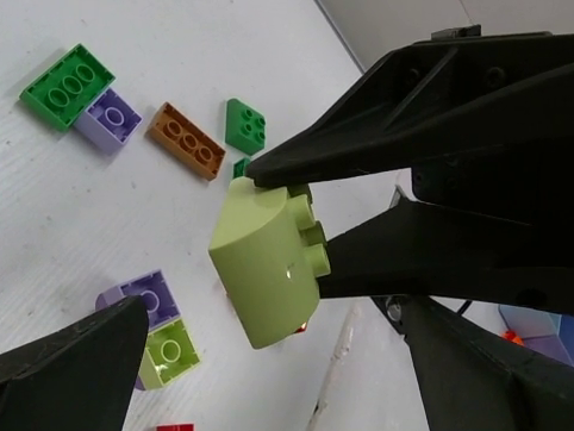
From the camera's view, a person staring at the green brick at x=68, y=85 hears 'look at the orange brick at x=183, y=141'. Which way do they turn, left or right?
Right.

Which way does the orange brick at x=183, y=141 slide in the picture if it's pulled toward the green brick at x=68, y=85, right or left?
Left.

